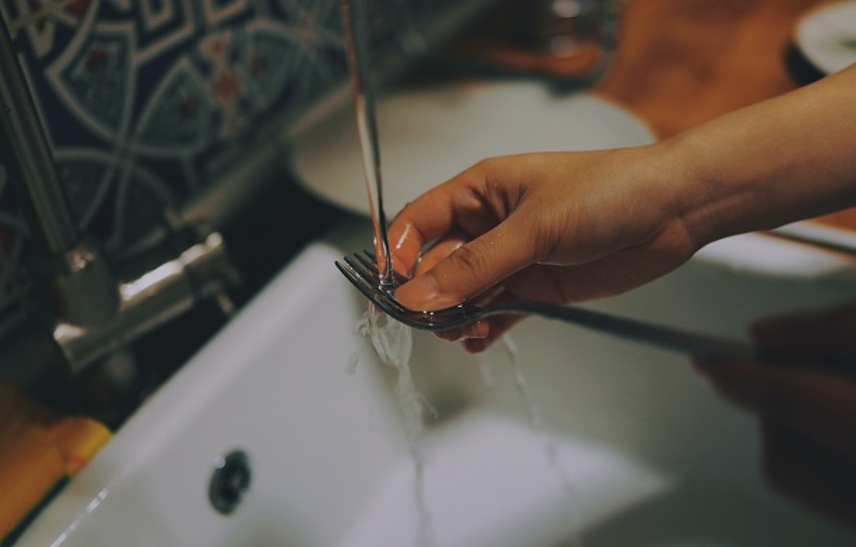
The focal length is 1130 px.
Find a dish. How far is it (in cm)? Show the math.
Location: (455, 138)
Edge pixels: (295, 163), (637, 118)
Apparent size = sqrt((637 - 295)^2 + (163 - 118)^2) = 345 px
Real size ≈ 21.1 cm
Distance from the camera = focal length * real size / apparent size = 1130 * 21.1 / 345 = 69.1 cm
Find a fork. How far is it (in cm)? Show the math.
Location: (567, 314)
Edge pixels: (336, 264), (757, 352)
Apparent size = sqrt((757 - 336)^2 + (352 - 264)^2) = 430 px
Real size ≈ 18.7 cm
Distance from the camera = focal length * real size / apparent size = 1130 * 18.7 / 430 = 49.1 cm
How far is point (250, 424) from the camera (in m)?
0.577
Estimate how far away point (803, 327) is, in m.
0.462
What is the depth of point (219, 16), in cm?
64.7
